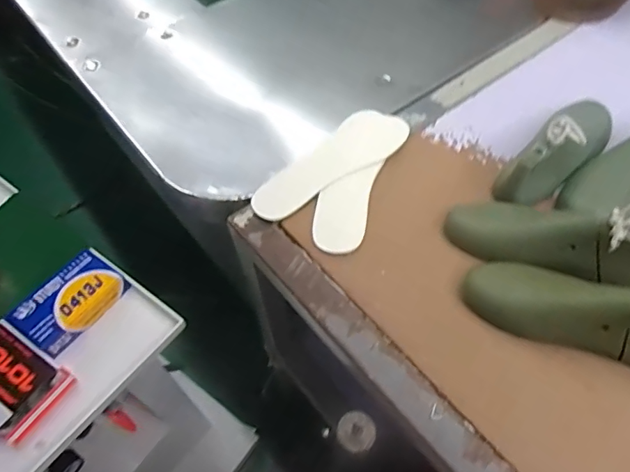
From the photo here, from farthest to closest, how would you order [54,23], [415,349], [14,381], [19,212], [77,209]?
[77,209] > [54,23] > [19,212] > [14,381] > [415,349]

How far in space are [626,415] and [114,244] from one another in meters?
1.227

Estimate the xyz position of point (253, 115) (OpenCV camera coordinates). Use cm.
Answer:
(-8.5, -16.9, 66.8)

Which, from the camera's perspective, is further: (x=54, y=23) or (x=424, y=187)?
(x=54, y=23)

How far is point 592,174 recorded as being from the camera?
558 mm

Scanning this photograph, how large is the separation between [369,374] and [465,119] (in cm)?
38.6

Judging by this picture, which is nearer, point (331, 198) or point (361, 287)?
point (361, 287)

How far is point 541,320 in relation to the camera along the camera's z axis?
0.454 metres

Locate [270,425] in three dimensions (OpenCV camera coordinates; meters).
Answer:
(-0.103, 0.441, 1.106)

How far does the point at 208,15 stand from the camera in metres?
0.791

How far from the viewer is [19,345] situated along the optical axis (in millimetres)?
558

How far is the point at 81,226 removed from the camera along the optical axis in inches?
51.64

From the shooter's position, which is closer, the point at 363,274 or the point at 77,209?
the point at 363,274

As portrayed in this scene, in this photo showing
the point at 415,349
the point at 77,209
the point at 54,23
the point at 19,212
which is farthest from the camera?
the point at 77,209

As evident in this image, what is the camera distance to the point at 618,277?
47.5cm

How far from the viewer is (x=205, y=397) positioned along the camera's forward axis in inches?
39.21

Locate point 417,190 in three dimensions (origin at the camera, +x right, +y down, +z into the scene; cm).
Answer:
(12.8, -5.6, 57.7)

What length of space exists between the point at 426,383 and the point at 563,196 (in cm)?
29.5

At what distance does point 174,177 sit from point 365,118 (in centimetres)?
26.4

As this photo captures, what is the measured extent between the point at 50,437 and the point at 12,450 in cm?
3.4

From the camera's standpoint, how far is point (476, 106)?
0.662 m

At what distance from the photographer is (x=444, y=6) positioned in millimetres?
857

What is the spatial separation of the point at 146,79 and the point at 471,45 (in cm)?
54.2
